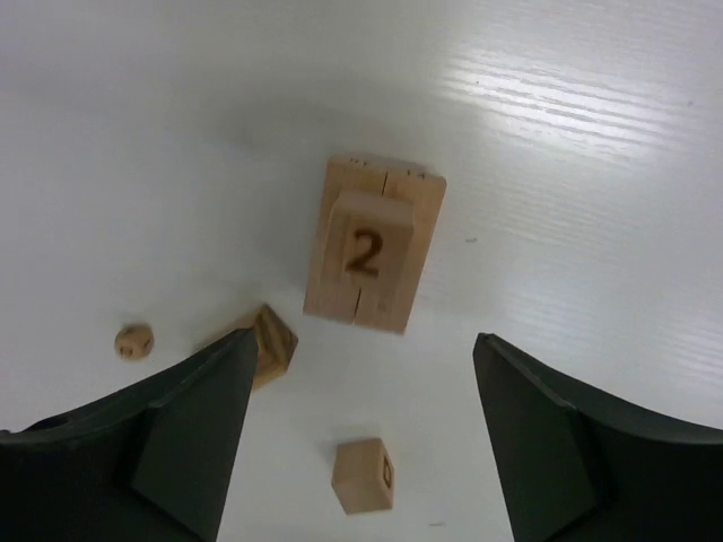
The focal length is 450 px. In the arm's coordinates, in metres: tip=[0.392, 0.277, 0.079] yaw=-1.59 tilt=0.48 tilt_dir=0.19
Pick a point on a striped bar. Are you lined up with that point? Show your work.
Striped bar: at (269, 344)
Spot straight below the gripper: (371, 296)
Gap right in the picture ≈ -0.055 m
Gap up in the picture ≈ -0.041 m
Picture right, in the arm's axes = (cos(yaw), sin(yaw)) = (cos(-1.59), sin(-1.59)) = (-0.019, -1.000)
Picture up, in the arm's axes = (-sin(yaw), cos(yaw)) = (1.000, -0.019)
Move = gap right × picture right + gap up × picture up = -0.055 × (-0.019, -1.000) + (-0.041) × (1.000, -0.019) = (-0.040, 0.056) m
Target = tip + move = (0.392, 0.277) + (-0.040, 0.056) = (0.352, 0.333) m
Distance to move = √((-0.040)² + 0.056²) = 0.069 m
Lined up (within 0.02 m)? 0.069 ≥ 0.02, so no
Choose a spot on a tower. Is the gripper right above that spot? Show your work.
Tower: at (366, 251)
Spot straight below the gripper: (371, 296)
Gap right in the picture ≈ -0.001 m
Gap up in the picture ≈ 0.022 m
Picture right, in the arm's axes = (cos(yaw), sin(yaw)) = (cos(-1.59), sin(-1.59)) = (-0.019, -1.000)
Picture up, in the arm's axes = (-sin(yaw), cos(yaw)) = (1.000, -0.019)
Move = gap right × picture right + gap up × picture up = -0.001 × (-0.019, -1.000) + 0.022 × (1.000, -0.019) = (0.022, 0.001) m
Target = tip + move = (0.392, 0.277) + (0.022, 0.001) = (0.414, 0.278) m
Distance to move = √(0.022² + 0.001²) = 0.022 m
Lined up (within 0.02 m)? 0.022 ≥ 0.02, so no
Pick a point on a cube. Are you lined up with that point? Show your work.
Cube: at (364, 474)
Spot straight below the gripper: (371, 296)
Gap right in the picture ≈ -0.008 m
Gap up in the picture ≈ -0.129 m
Picture right, in the arm's axes = (cos(yaw), sin(yaw)) = (cos(-1.59), sin(-1.59)) = (-0.019, -1.000)
Picture up, in the arm's axes = (-sin(yaw), cos(yaw)) = (1.000, -0.019)
Move = gap right × picture right + gap up × picture up = -0.008 × (-0.019, -1.000) + (-0.129) × (1.000, -0.019) = (-0.129, 0.010) m
Target = tip + move = (0.392, 0.277) + (-0.129, 0.010) = (0.263, 0.287) m
Distance to move = √((-0.129)² + 0.010²) = 0.129 m
Lined up (within 0.02 m)? 0.129 ≥ 0.02, so no
